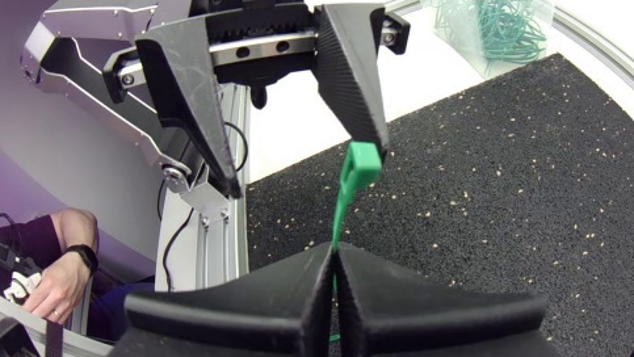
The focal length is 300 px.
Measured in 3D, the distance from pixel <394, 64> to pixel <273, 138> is 27 cm.
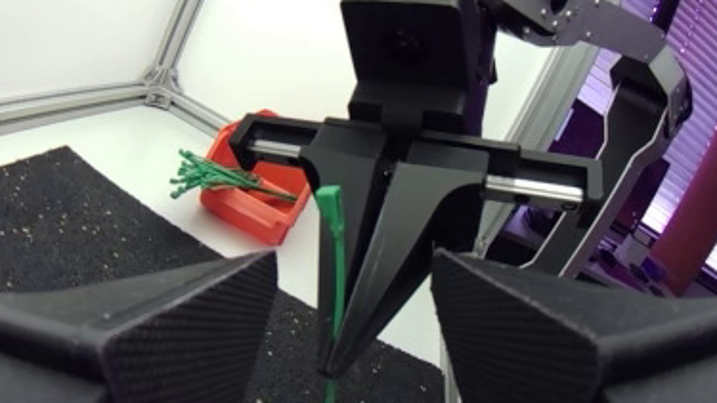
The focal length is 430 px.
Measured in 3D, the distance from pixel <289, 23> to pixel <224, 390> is 83 cm.
